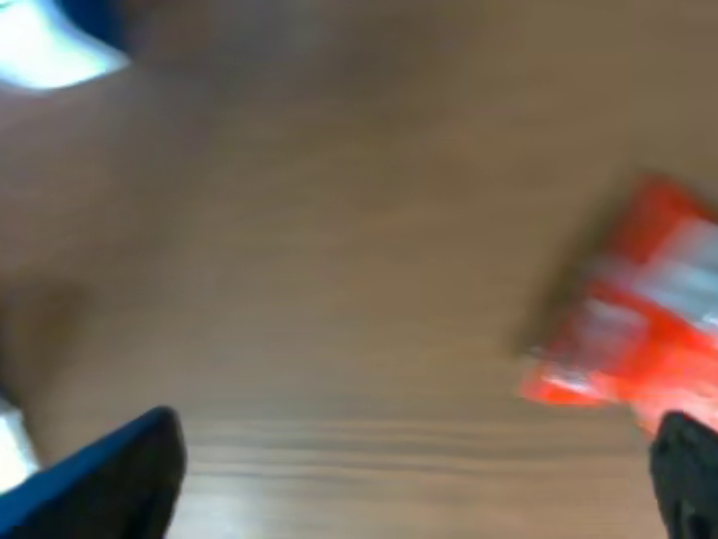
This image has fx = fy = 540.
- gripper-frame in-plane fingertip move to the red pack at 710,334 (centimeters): right: 11.7 / down: 5.1
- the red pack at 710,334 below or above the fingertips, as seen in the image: above
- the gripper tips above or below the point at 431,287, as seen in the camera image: below
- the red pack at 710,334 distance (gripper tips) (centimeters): 16.6
